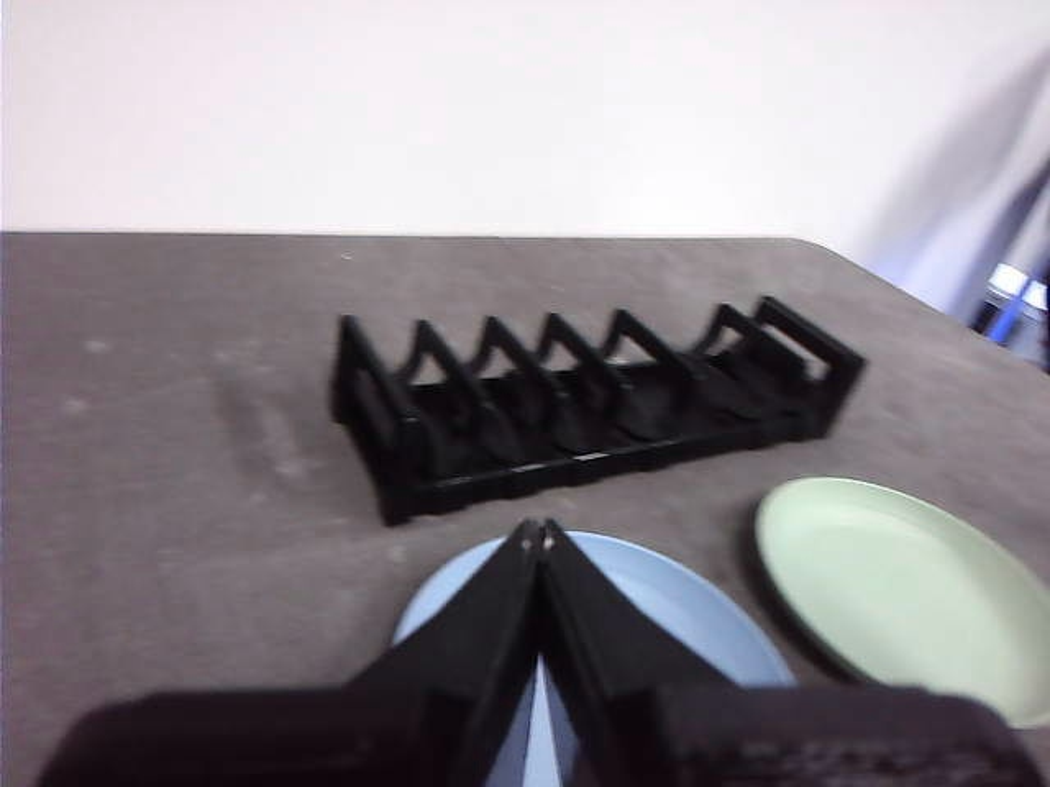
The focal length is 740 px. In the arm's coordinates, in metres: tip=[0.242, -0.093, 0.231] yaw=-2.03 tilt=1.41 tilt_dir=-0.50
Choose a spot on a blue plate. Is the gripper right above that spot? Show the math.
Blue plate: at (686, 610)
Where the gripper would land: below the picture
Offset right in the picture ~ 0.129 m
Offset up in the picture ~ 0.201 m
Picture right, in the arm's axes = (cos(yaw), sin(yaw)) = (cos(-2.03), sin(-2.03)) = (-0.443, -0.896)
Picture up, in the arm's axes = (-sin(yaw), cos(yaw)) = (0.896, -0.443)
Move = offset right * picture right + offset up * picture up = 0.129 * (-0.443, -0.896) + 0.201 * (0.896, -0.443) = (0.123, -0.205) m
Target = tip + move = (0.242, -0.093) + (0.123, -0.205) = (0.365, -0.298) m
Distance to move = sqrt(0.123**2 + (-0.205)**2) = 0.239 m
Lined up (within 0.02 m)? 0.239 >= 0.02, so no
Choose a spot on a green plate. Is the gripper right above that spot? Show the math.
Green plate: at (903, 592)
Where the gripper would land: below the picture
Offset right in the picture ~ 0.293 m
Offset up in the picture ~ 0.261 m
Picture right, in the arm's axes = (cos(yaw), sin(yaw)) = (cos(-2.03), sin(-2.03)) = (-0.443, -0.896)
Picture up, in the arm's axes = (-sin(yaw), cos(yaw)) = (0.896, -0.443)
Move = offset right * picture right + offset up * picture up = 0.293 * (-0.443, -0.896) + 0.261 * (0.896, -0.443) = (0.104, -0.378) m
Target = tip + move = (0.242, -0.093) + (0.104, -0.378) = (0.346, -0.471) m
Distance to move = sqrt(0.104**2 + (-0.378)**2) = 0.392 m
Lined up (within 0.02 m)? 0.392 >= 0.02, so no
